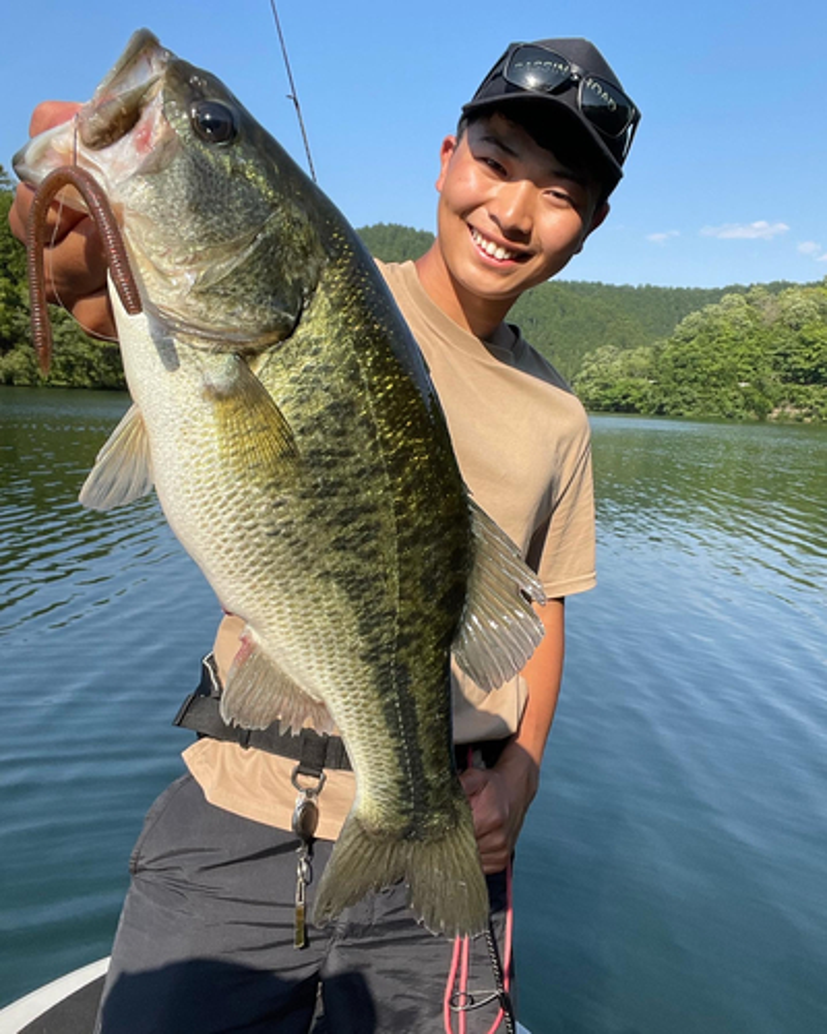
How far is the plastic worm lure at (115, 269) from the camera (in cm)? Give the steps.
Endpoints: (78, 167), (43, 373)
Actual span ≈ 12.6 cm
Span in the image = √((78 - 43)² + (373 - 167)²) = 209 px
Focal length ≈ 800 px
Depth = focal length × actual span / span in the image = 800 × 12.6 / 209 = 48.2 cm
